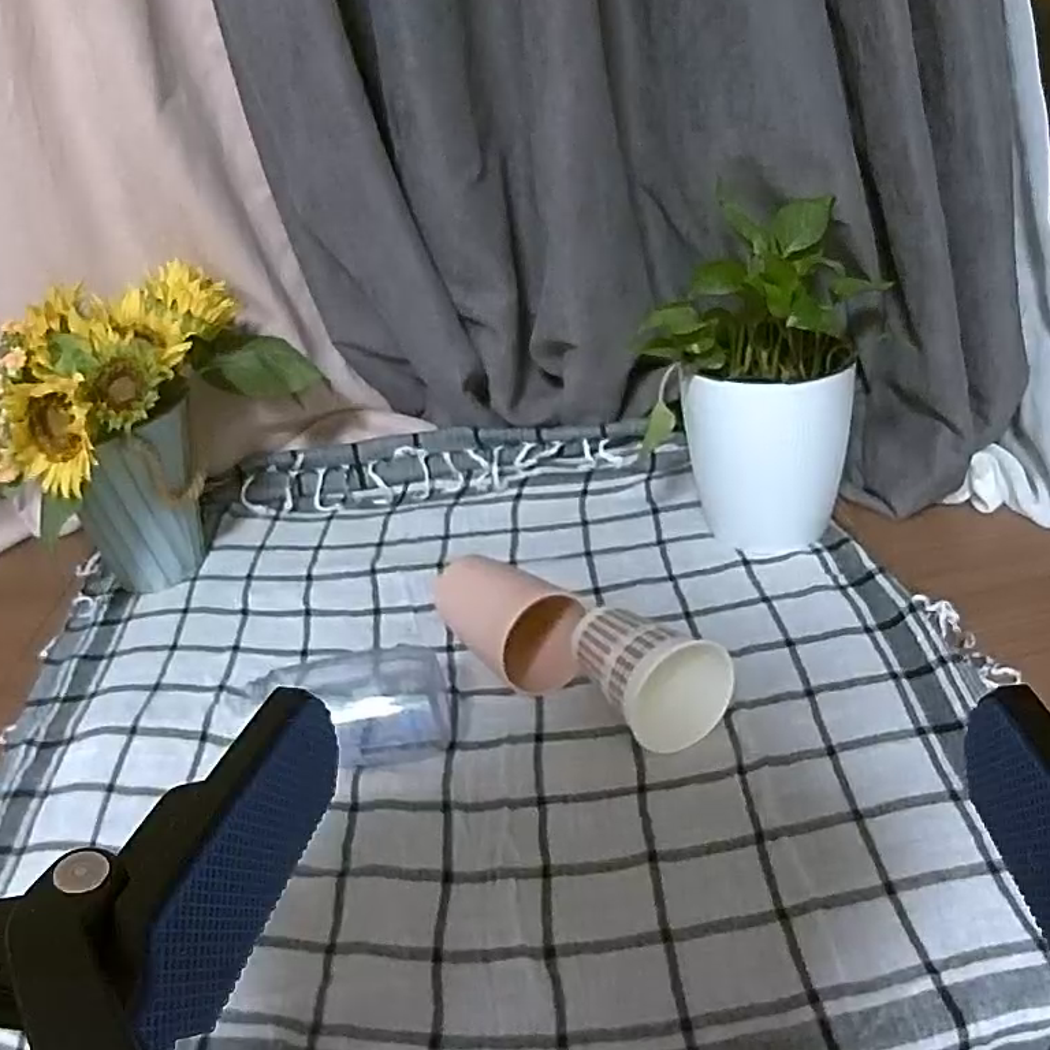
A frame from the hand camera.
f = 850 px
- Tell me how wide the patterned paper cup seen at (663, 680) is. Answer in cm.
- 6.3 centimeters
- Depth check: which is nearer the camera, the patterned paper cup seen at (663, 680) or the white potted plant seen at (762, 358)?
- The patterned paper cup
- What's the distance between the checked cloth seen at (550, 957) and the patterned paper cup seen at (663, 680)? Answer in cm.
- 17.5 centimeters
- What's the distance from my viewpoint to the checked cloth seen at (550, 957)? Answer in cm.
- 35.8 centimeters
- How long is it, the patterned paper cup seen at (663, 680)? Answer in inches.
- 3.8 inches
